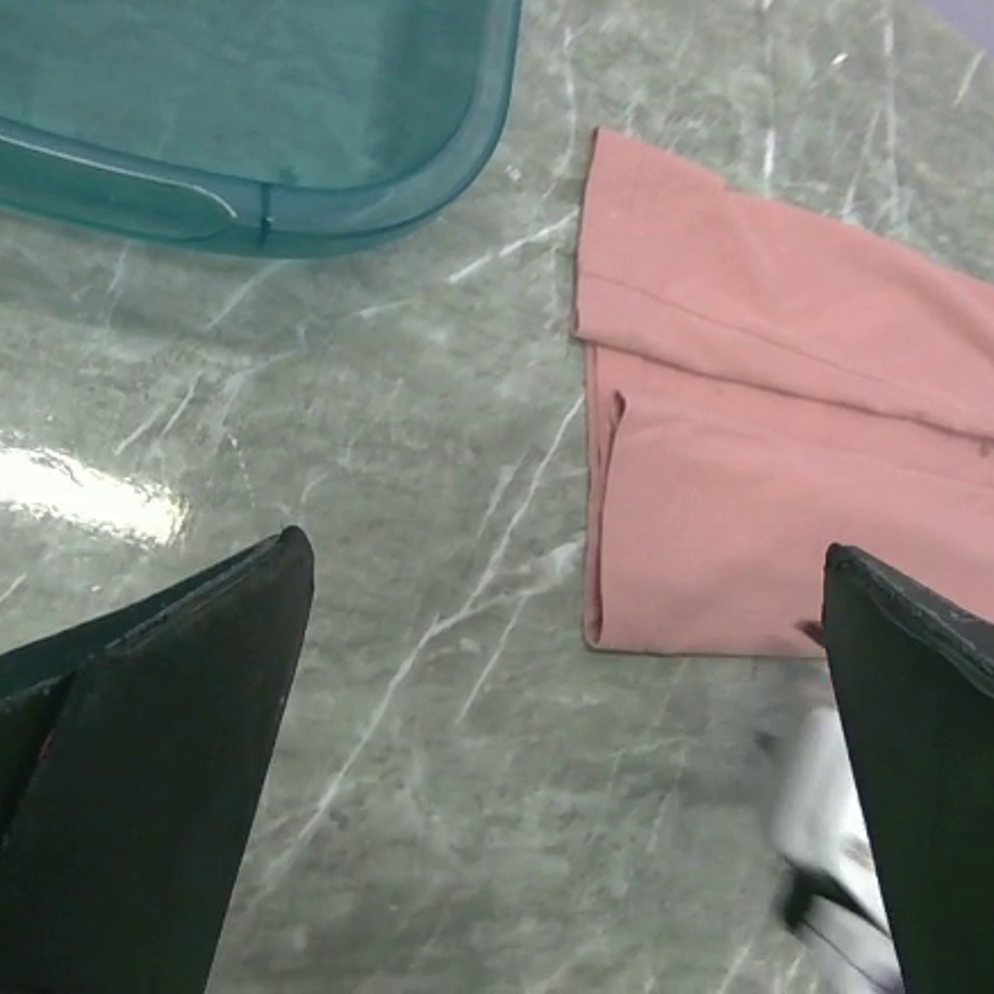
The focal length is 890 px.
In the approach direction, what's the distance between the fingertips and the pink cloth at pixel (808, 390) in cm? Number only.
24.5
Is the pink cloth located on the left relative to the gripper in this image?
no
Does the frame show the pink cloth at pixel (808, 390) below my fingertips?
no
